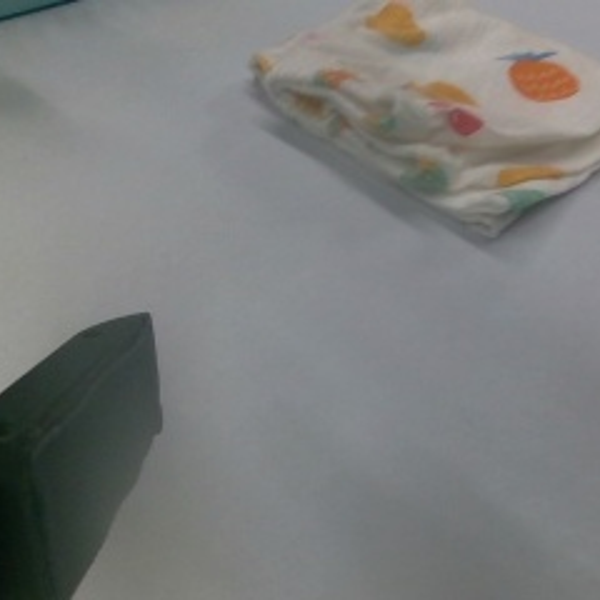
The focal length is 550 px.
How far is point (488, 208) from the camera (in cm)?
19.0
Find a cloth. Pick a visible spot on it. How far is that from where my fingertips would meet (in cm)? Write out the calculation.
Where the fingertips would meet: pixel (392, 331), depth ≈ 11.2 cm
Cloth: pixel (463, 106), depth ≈ 21.6 cm
Ahead = object depth − fingertip depth = 21.6 − 11.2 = 10.4 cm
Right of the fingertips ≈ 3.7 cm
Down from the fingertips ≈ -8.3 cm
Distance = √(ahead² + right² + down²) = √(10.4² + 3.7² + (-8.3)²) = 13.8 cm
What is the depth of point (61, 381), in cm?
7.0
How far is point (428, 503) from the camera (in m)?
0.136
